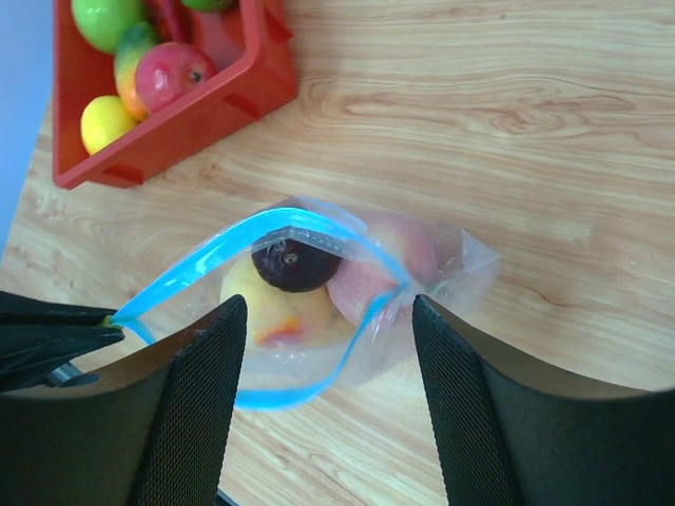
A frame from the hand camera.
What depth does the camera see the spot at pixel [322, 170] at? about 35.4 cm
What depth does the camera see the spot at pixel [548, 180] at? about 26.3 cm
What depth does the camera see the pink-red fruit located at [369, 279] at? about 23.8 cm
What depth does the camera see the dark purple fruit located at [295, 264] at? about 23.4 cm
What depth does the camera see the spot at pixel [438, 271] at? about 27.6 cm
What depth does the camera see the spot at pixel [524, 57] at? about 28.1 cm
